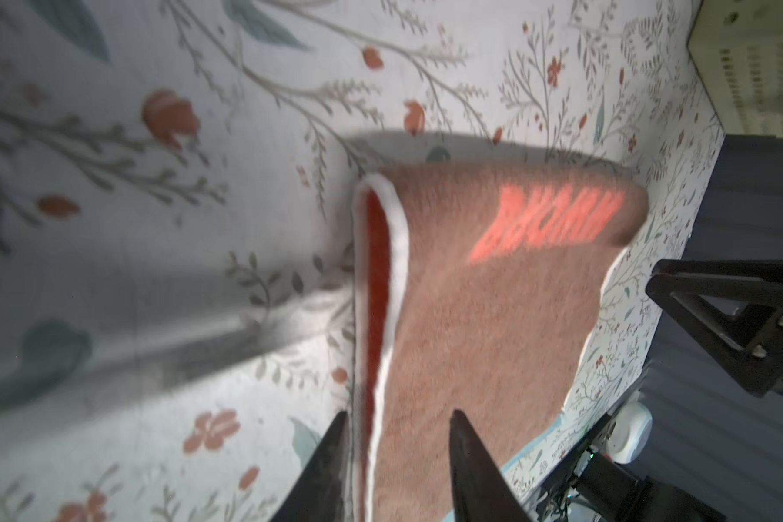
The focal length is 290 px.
In the frame, is the coral towel at (490, 247) to the right or to the left of the green basket at (739, 64)?
left
Measured from the coral towel at (490, 247), is the green basket at (739, 64) up or down in the camera frame?
up
The green basket at (739, 64) is the target. Does the coral towel at (490, 247) need to go farther from the camera or closer to it to reach it? Answer with one word.
farther
